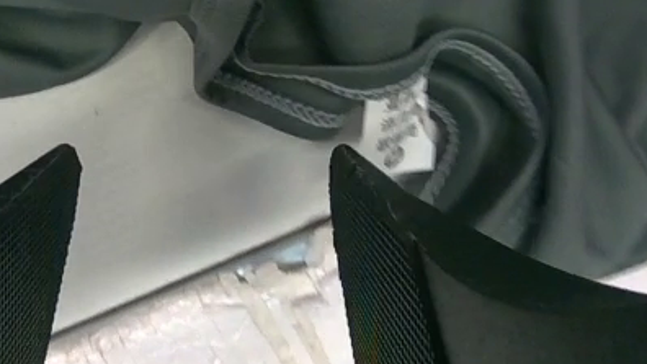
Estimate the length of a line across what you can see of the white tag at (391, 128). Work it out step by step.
Actual size ≈ 2.1 cm
Edges: (364, 132), (432, 123)
Size in pixels = sqrt((432 - 364)^2 + (132 - 123)^2) = 69 px
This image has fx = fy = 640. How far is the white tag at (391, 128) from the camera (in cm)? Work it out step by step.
Distance = focal length * actual size / size in pixels = 640 * 2.1 / 69 = 19.5 cm
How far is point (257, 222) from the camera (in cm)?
20.4
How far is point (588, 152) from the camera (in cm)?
17.0
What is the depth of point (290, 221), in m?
0.20
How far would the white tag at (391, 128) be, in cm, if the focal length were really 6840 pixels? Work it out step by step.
Distance = focal length * actual size / size in pixels = 6840 * 2.1 / 69 = 208.2 cm
